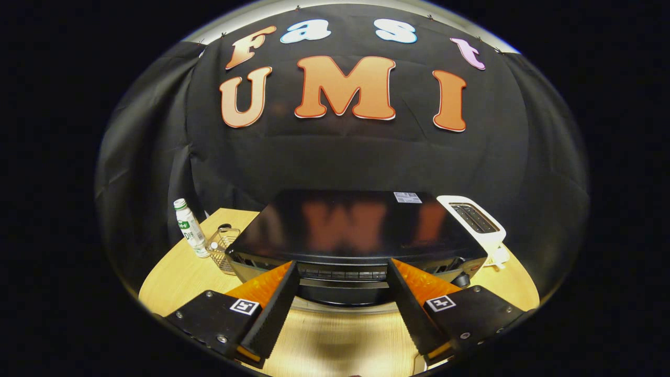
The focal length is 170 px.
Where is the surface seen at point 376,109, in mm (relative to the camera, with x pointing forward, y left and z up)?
(502, -124, 334)

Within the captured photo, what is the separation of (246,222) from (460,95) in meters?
0.97

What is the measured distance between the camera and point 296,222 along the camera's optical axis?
0.21 m

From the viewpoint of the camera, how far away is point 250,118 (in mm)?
547

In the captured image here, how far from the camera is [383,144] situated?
0.55m

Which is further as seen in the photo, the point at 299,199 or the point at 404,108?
the point at 404,108

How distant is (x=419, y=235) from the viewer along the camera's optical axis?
0.612ft

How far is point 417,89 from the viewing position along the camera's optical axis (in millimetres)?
451

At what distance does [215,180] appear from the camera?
2.272 ft

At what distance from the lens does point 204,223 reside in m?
0.47

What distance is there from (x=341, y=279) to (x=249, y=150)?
2.181 feet

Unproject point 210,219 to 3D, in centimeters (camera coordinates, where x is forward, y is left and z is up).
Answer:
(50.1, 48.1, -10.1)

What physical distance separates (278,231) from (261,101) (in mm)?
608

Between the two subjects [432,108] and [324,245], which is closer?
[324,245]

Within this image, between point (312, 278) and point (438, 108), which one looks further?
point (438, 108)

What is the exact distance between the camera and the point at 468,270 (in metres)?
0.15

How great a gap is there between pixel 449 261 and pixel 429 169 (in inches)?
20.32
